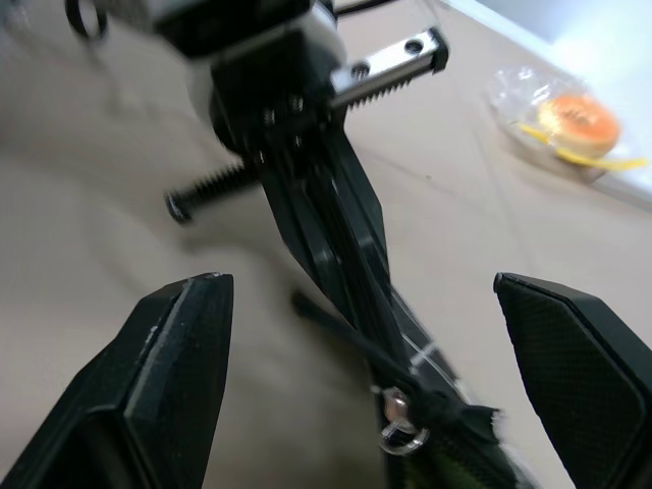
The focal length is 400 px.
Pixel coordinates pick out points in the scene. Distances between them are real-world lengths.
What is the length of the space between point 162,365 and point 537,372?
7.5cm

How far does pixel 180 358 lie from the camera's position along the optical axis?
0.212 ft

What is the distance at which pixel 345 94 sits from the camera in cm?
14.5

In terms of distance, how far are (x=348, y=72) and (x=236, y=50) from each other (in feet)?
0.132

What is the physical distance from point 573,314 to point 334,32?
0.134 m

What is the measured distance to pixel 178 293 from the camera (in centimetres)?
7.6

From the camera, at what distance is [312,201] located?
158 millimetres

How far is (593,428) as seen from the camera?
0.219ft

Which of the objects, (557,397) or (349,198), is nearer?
(557,397)

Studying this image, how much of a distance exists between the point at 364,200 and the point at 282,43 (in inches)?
2.50

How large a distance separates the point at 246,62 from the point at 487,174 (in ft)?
1.088

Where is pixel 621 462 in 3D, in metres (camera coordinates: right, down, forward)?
(0.046, 0.034, 0.062)

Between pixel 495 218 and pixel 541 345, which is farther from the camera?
pixel 495 218

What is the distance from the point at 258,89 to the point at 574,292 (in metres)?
0.121

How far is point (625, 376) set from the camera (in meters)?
0.060

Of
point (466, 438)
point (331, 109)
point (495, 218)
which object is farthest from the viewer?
point (495, 218)

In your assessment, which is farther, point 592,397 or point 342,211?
point 342,211

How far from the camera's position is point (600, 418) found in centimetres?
6.5

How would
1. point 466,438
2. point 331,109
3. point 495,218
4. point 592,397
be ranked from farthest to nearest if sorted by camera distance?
point 495,218 > point 331,109 > point 466,438 > point 592,397

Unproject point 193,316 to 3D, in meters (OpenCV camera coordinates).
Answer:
(-0.023, 0.013, 0.072)

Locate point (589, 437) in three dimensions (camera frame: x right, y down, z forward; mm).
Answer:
(46, 33, 68)

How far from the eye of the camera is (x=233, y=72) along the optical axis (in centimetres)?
14.4

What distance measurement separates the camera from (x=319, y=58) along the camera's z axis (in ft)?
0.494
